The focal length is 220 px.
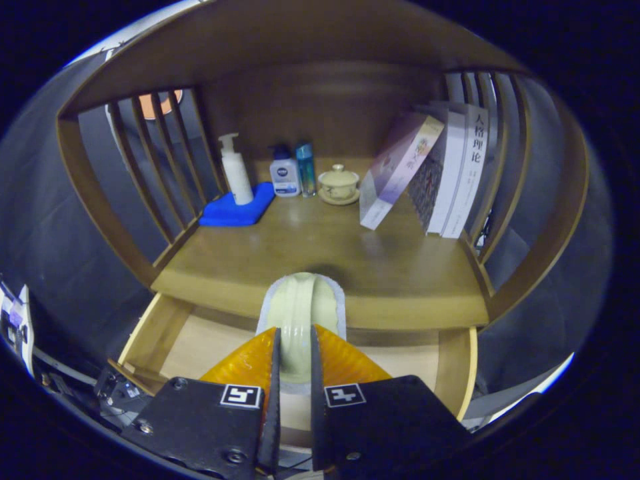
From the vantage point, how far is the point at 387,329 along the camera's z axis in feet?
0.733

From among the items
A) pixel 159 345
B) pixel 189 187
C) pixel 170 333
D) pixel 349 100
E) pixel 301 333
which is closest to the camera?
pixel 301 333

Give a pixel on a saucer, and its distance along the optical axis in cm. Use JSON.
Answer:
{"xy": [345, 202], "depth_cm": 42.8}

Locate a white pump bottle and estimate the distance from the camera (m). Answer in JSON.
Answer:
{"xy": [235, 170], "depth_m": 0.401}

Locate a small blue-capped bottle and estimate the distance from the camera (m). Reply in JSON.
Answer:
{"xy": [285, 173], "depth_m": 0.442}

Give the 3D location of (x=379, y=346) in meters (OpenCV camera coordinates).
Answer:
(0.103, 0.201, 0.307)

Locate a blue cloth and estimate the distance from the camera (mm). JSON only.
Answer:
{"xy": [234, 210], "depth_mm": 408}

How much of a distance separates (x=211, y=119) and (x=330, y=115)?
0.904 ft

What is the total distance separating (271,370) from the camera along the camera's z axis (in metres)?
0.082

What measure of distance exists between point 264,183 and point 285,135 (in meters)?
0.149

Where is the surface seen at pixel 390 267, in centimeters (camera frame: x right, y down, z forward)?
(10.4, 4.6, 30.1)

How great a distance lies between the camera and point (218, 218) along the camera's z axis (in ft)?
1.339

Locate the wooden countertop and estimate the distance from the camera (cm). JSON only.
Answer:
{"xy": [292, 260], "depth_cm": 32.6}

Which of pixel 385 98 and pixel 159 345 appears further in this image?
pixel 385 98

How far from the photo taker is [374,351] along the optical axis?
0.990 ft

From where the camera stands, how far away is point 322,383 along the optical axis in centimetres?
7.0

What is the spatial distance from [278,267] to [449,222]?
0.300 metres

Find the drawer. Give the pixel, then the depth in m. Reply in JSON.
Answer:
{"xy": [152, 333], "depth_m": 0.250}

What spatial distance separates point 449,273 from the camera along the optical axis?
27.9 cm

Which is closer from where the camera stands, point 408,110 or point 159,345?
point 159,345

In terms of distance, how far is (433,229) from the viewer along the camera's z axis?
0.343 metres

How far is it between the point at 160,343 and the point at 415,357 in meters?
0.453

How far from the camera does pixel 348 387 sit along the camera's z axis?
0.063m
